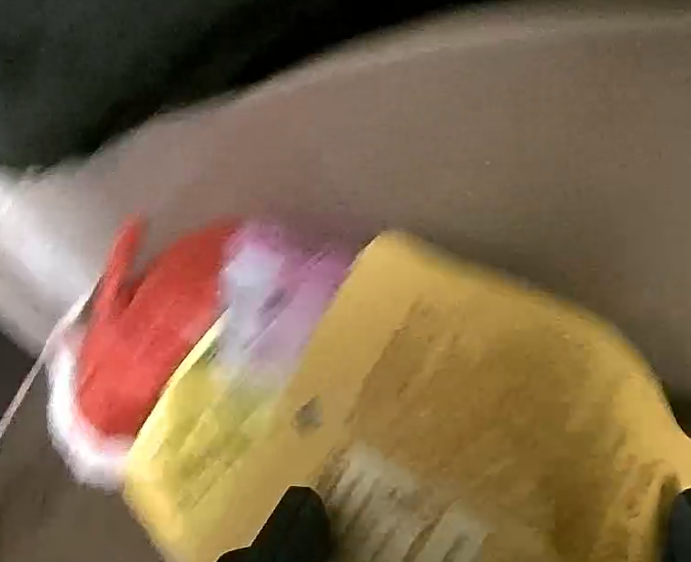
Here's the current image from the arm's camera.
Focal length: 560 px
[request] Using depth, how far is the red bag at (153, 343) from the large yellow packet at (498, 507) in inches? Digits only.
[reply] 4.4
[request] Which sits closer to the camera, the large yellow packet at (498, 507) or the point at (102, 51), in this frame?
[reply] large yellow packet at (498, 507)
[request] When you look at this photo, can you tell me which of the two, the red bag at (153, 343) or the point at (312, 500), is positioned farther away from the camera that took it?
[reply] red bag at (153, 343)
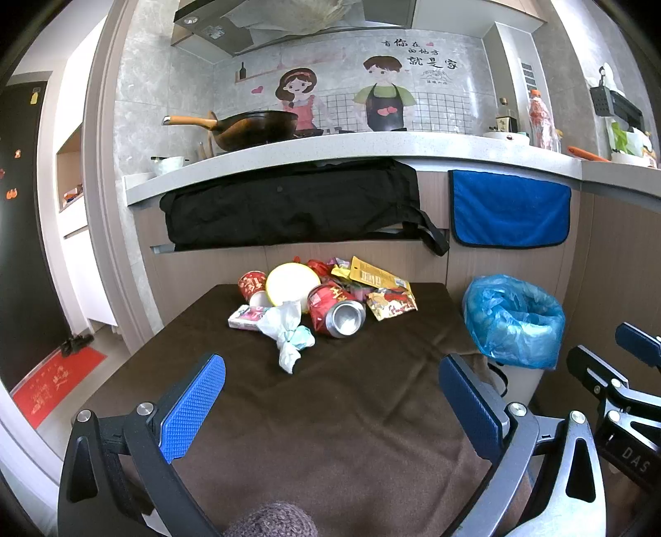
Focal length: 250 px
[request] Using depth, how far is the kitchen counter at (351, 149) from the blue towel at (510, 211) in inches? Digits only.
[reply] 15.0
[request] Which sits closer to the camera, the crumpled white tissue at (285, 326) or the yellow round lid at (291, 285), in this frame?
[reply] crumpled white tissue
[request] When you look at this photo, can you tell me which of the two, the black bag at (289, 203) or the red can at (337, 310), is positioned farther away from the camera that took it?
[reply] black bag
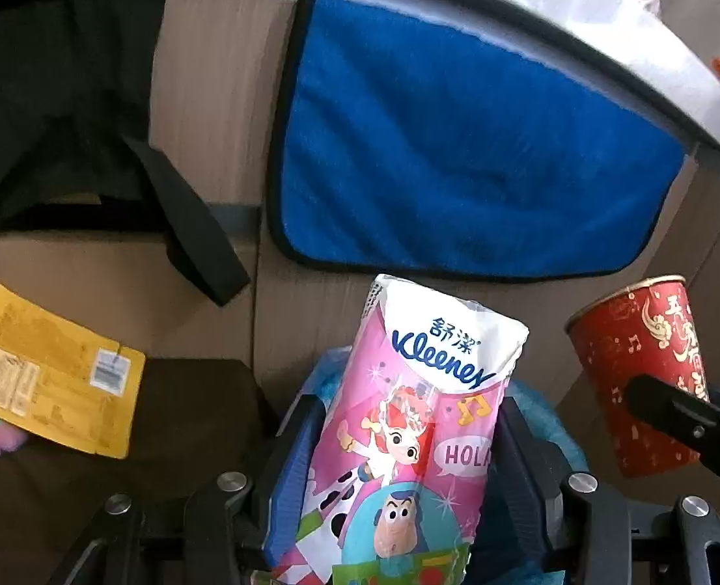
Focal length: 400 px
[request] Using depth, how far is the blue towel at (457, 159) from the point at (138, 266) in inches? Digits only.
[reply] 8.6
[request] Which sits closer to the camera, the blue towel at (457, 159) or the point at (689, 231), in this frame?
[reply] blue towel at (457, 159)
[request] When you look at this photo, can you tell me which of the two, the point at (123, 317) or the pink Kleenex tissue pack at (405, 472), is positioned farther away from the camera that took it?
[reply] point at (123, 317)
